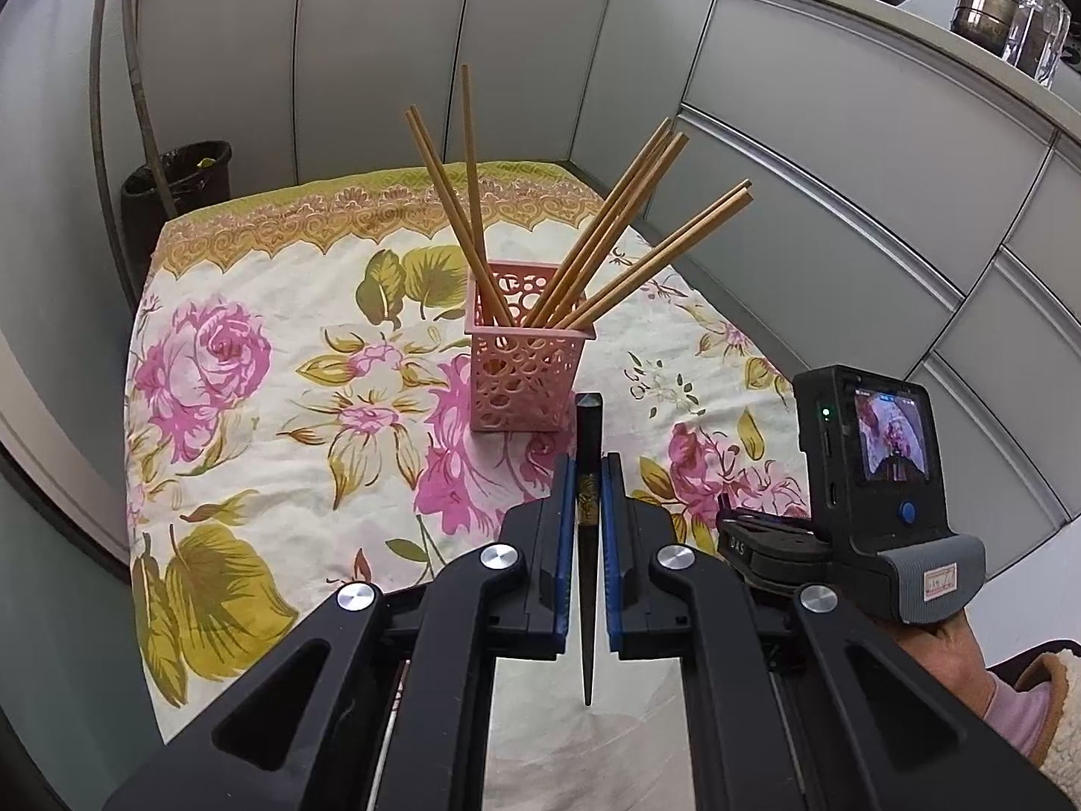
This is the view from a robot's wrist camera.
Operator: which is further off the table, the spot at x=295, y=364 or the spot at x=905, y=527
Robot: The spot at x=905, y=527.
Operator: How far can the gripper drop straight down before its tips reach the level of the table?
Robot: Approximately 15.9 cm.
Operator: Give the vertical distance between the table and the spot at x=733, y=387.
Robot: Approximately 0.0 cm.
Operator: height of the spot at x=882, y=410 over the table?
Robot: Approximately 16.3 cm.
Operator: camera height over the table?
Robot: Approximately 27.2 cm.
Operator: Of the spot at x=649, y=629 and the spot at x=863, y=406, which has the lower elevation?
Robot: The spot at x=863, y=406.
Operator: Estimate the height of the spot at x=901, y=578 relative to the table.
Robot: Approximately 16.4 cm.
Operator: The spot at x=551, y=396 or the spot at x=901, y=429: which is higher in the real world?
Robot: The spot at x=901, y=429.
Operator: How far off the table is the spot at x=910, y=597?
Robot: Approximately 16.2 cm.
